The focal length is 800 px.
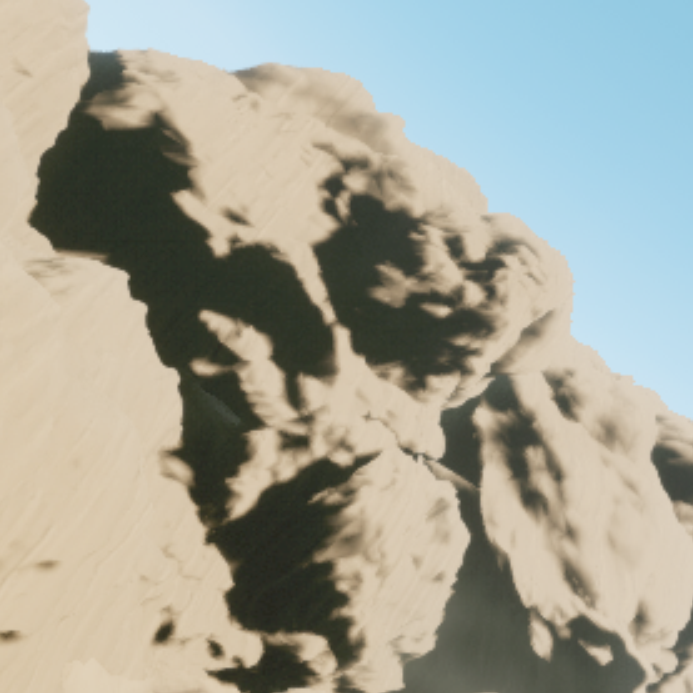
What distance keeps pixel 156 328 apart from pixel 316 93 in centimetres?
2624

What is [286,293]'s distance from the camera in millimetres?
58302

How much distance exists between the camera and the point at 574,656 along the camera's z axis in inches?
2573

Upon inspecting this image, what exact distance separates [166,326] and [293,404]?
33.4 ft

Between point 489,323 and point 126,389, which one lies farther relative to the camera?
point 489,323

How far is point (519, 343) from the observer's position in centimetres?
6770

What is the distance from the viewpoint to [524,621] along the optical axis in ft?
216

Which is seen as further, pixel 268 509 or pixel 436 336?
pixel 436 336

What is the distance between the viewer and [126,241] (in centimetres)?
5756

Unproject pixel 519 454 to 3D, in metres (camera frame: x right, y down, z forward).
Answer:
(17.18, 10.14, 78.26)

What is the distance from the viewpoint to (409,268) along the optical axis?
60100 mm

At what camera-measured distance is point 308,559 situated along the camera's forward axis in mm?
54565

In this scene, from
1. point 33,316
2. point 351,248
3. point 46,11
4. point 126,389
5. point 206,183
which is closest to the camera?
point 33,316

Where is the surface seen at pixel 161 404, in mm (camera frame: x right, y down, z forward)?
(-10214, 2914, 50489)

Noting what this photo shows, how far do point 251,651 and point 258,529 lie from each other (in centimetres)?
704

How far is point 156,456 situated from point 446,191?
32.8 metres

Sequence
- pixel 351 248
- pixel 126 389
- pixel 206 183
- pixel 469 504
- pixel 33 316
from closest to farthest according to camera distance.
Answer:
pixel 33 316
pixel 126 389
pixel 206 183
pixel 351 248
pixel 469 504

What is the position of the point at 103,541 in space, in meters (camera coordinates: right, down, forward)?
(-9.13, 7.36, 35.63)

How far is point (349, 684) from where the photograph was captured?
60.0m

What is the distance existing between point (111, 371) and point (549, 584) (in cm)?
4127

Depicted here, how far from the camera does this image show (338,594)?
55473 millimetres

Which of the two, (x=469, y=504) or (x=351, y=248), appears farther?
(x=469, y=504)

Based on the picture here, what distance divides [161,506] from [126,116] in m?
25.6
